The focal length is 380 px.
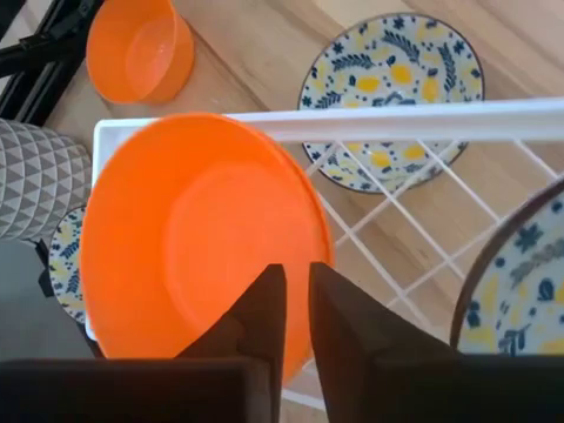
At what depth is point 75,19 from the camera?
1.413 feet

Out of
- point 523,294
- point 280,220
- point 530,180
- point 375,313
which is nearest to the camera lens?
point 375,313

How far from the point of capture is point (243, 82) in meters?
0.37

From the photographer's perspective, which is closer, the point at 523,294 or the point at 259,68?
the point at 523,294

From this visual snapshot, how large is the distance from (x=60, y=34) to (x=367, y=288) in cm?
43.5

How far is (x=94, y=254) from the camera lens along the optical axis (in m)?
0.18

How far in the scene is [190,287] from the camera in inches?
7.63

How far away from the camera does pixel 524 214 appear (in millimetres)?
95

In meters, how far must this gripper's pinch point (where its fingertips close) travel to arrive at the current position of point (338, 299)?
0.03

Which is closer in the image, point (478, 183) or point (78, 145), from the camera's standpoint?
point (478, 183)

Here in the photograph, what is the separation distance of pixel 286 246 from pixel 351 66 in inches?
7.35

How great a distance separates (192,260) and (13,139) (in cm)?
30.0

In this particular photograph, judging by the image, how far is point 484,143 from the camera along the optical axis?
287 millimetres

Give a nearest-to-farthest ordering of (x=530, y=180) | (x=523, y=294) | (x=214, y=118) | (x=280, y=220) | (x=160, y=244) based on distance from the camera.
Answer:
1. (x=523, y=294)
2. (x=214, y=118)
3. (x=280, y=220)
4. (x=160, y=244)
5. (x=530, y=180)

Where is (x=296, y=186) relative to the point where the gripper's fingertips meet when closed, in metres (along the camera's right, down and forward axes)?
(0.001, -0.029, 0.034)

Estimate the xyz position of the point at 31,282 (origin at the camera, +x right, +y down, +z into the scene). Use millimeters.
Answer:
(-1242, 352, 1803)

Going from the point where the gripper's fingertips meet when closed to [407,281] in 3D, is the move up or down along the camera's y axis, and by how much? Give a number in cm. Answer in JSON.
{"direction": "down", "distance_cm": 3.6}

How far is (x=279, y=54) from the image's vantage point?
35.4 centimetres

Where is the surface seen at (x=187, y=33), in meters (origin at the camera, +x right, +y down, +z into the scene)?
(-0.093, -0.174, 0.368)

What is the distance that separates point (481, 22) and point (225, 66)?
0.730 feet

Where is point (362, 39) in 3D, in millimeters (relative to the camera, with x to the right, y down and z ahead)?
(57, -124, 278)

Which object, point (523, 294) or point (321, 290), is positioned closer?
point (321, 290)

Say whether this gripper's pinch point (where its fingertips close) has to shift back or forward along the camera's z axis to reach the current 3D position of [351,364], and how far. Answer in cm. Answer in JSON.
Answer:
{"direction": "back", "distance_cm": 3.8}

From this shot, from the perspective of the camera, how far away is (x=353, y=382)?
7.1 centimetres

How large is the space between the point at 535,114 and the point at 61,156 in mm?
428

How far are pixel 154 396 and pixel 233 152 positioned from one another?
147 mm

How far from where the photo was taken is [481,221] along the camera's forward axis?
287mm
